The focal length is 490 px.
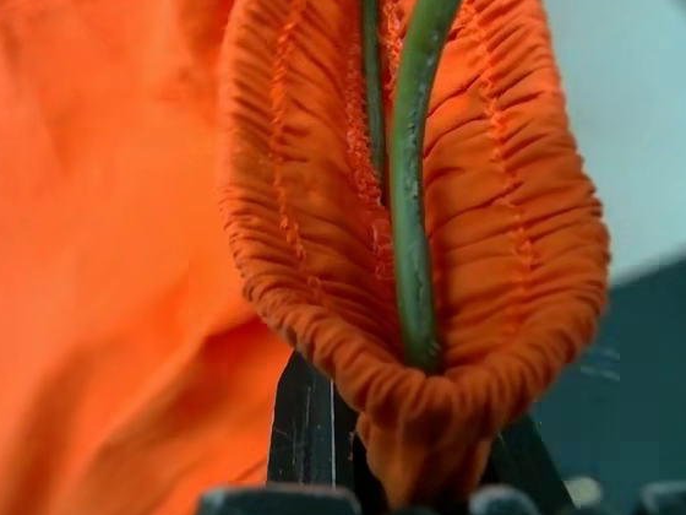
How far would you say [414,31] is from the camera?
6.6 cm

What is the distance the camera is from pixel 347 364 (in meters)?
0.06

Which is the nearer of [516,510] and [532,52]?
[516,510]

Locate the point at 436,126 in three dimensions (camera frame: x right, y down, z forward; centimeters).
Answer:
(1.5, -2.1, 7.9)

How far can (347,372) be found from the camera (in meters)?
0.06

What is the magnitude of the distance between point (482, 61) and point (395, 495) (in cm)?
6.6

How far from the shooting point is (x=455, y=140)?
0.08 m

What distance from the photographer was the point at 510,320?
68 millimetres

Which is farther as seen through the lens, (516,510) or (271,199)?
(271,199)

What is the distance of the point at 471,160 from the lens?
0.249ft

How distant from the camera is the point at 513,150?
73 millimetres

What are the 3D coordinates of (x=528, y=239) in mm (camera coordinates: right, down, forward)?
(27, -3, 70)

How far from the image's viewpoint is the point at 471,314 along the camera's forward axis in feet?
0.23

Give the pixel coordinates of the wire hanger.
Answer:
(413, 216)

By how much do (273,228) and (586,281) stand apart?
0.146 feet
